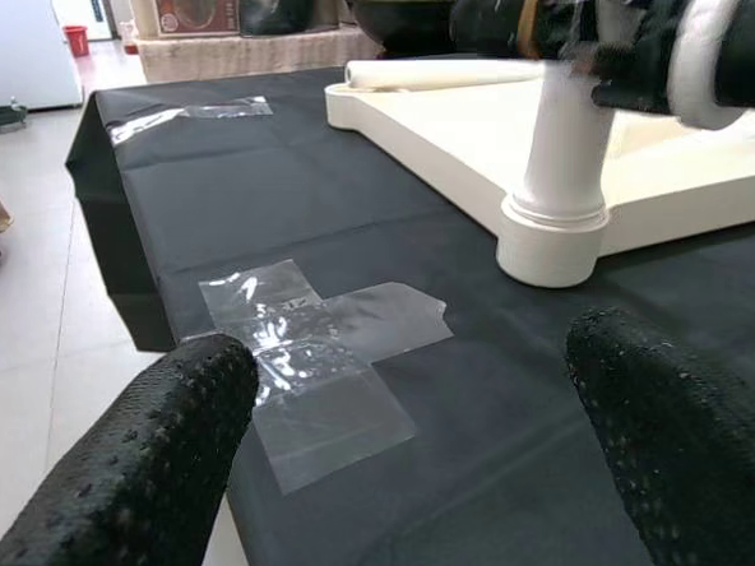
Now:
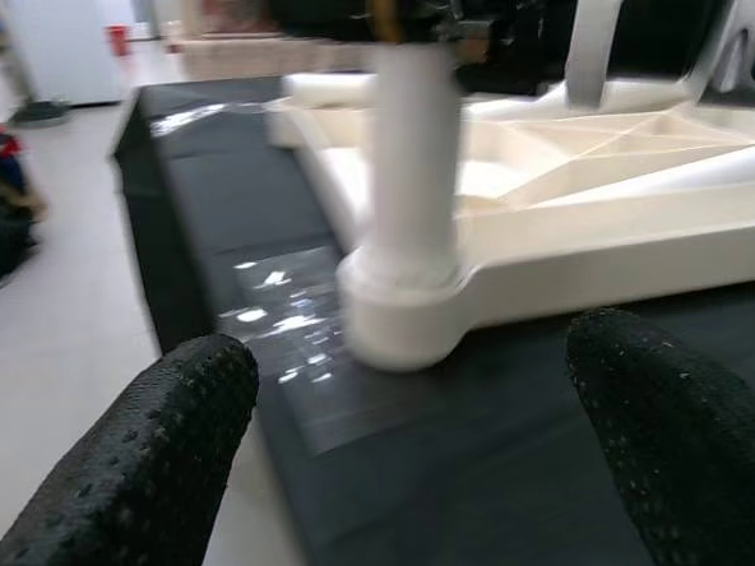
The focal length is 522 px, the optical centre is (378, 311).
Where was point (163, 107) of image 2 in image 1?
[120, 113]
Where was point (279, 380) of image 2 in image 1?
hidden
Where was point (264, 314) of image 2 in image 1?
hidden
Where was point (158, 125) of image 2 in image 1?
[116, 132]
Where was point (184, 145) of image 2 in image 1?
[142, 153]
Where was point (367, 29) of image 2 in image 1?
moved
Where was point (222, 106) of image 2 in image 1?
[181, 110]
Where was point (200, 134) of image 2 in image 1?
[160, 141]
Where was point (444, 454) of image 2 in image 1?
[425, 485]
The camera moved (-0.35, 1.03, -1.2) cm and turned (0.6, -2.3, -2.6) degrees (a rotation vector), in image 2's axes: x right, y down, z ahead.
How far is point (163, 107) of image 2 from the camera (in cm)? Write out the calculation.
Match in image 1: (120, 113)
Lens distortion: small
With the camera's turn undone = (120, 113) rotated by (-0.6, 2.3, 2.6) degrees = (155, 112)
Disparity in x = 155 − 163 = -8 px, too small to triangulate
Depth by eye ≈ 61.4 cm
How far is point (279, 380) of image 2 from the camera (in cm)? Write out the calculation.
Match in image 1: hidden, so can't triangulate
Depth by eye ≈ 22.2 cm
